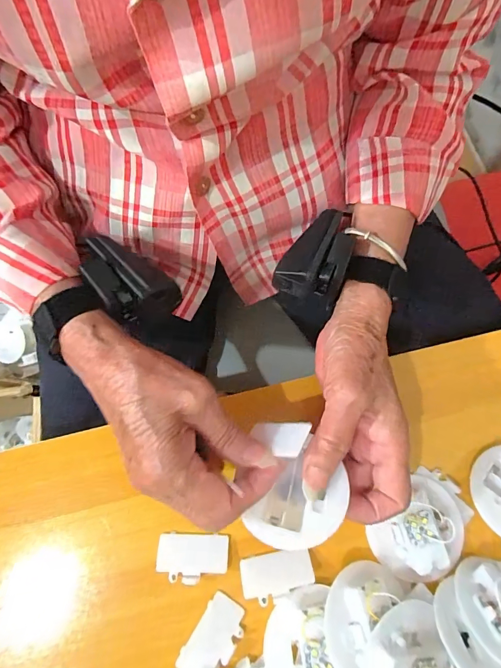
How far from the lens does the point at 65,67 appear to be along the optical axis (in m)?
0.164

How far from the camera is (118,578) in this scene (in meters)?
0.269

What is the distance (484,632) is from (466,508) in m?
0.072

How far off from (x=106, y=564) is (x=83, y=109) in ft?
0.973

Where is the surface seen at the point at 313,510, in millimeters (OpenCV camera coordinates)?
(36, 101, 221)

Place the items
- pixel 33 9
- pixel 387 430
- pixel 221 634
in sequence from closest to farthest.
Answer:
pixel 33 9
pixel 387 430
pixel 221 634

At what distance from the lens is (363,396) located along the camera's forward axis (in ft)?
0.697

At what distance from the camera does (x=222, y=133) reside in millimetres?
227

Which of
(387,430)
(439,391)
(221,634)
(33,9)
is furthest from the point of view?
(439,391)

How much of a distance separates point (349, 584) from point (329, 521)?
6.3 cm

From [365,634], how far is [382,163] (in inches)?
11.84

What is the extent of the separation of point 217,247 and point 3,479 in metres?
0.233

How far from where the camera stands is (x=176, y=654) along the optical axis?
0.823 ft

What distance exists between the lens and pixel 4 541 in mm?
273

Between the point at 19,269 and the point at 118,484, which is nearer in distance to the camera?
the point at 19,269

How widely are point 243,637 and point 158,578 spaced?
68mm

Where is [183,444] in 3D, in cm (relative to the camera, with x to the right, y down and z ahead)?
(-3.6, 5.9, 20.7)

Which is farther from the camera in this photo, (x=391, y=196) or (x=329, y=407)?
(x=391, y=196)

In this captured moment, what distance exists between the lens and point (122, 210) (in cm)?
27.3

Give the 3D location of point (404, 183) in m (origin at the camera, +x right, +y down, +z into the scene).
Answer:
(0.105, -0.103, 0.257)

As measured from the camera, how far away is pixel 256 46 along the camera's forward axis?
16.3 centimetres

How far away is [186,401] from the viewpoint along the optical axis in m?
0.209
